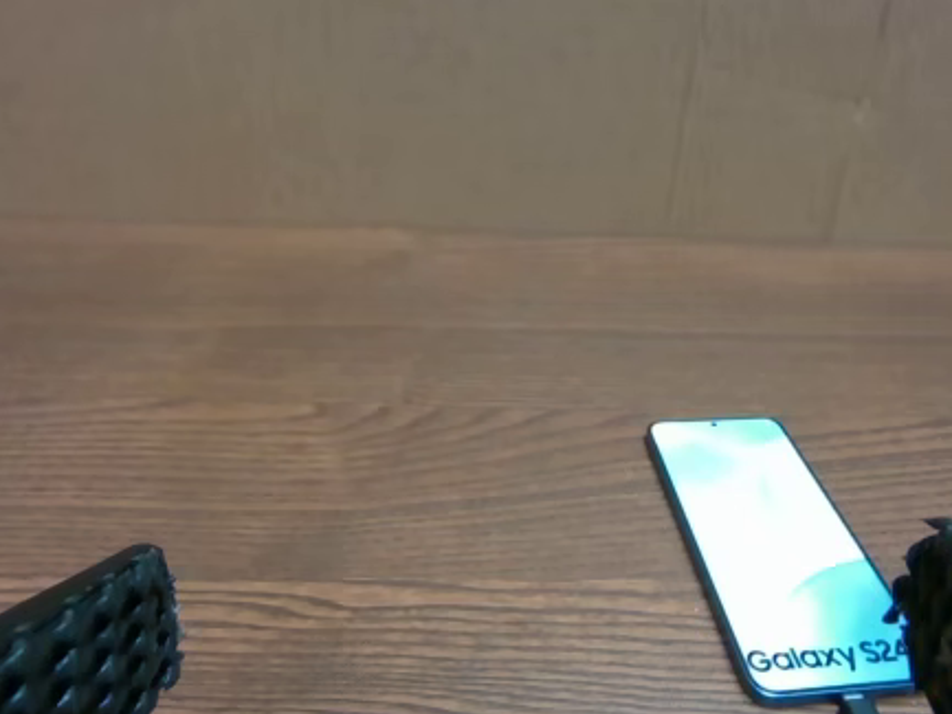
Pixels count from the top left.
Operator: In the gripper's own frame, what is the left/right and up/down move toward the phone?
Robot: 11.4 cm right, 15.2 cm down.
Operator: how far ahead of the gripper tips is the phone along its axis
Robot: Approx. 14.8 cm.
